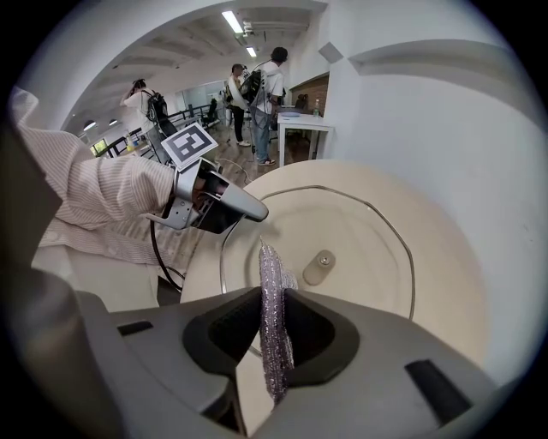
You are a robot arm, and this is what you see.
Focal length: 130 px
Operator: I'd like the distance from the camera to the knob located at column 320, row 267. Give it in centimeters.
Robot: approx. 21 cm
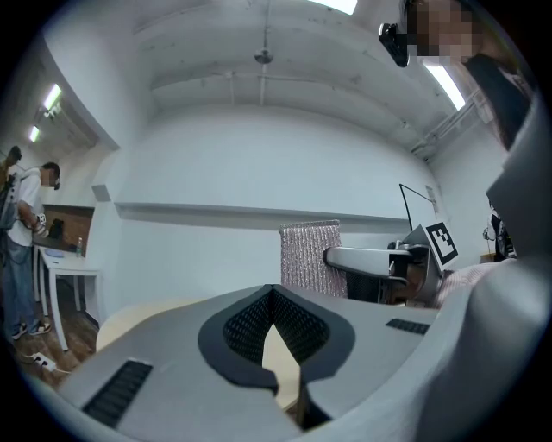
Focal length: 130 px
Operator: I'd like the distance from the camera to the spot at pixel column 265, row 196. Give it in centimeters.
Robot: approx. 110 cm
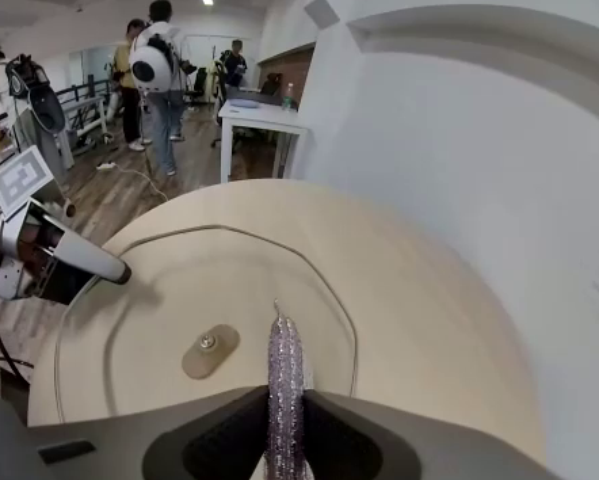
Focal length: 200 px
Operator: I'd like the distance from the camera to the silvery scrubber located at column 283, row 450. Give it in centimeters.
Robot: approx. 7 cm
